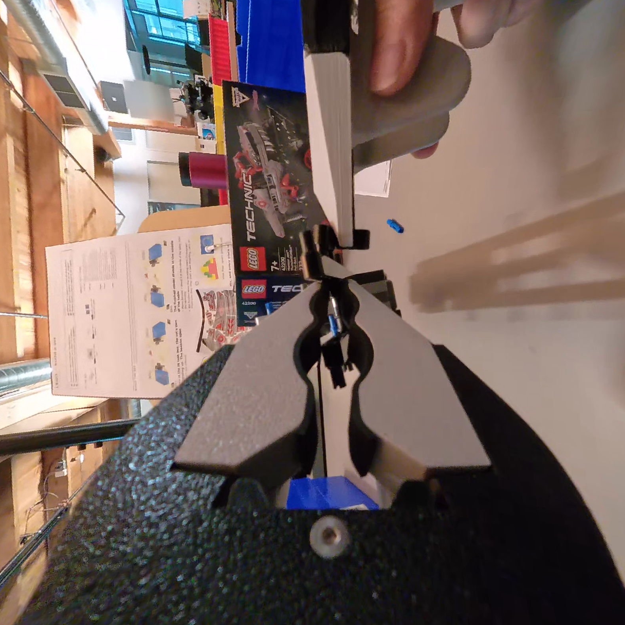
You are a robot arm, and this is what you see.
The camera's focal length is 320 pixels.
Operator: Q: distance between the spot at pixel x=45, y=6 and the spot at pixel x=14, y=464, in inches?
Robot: 204.8 inches
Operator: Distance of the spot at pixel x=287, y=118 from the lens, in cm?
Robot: 43.9 centimeters
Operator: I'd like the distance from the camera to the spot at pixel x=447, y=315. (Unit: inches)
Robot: 8.9 inches
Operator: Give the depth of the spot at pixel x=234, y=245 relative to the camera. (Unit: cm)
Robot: 39.5 centimeters
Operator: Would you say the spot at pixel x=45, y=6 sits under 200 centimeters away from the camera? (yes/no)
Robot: no
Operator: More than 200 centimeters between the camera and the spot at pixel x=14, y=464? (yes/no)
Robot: yes
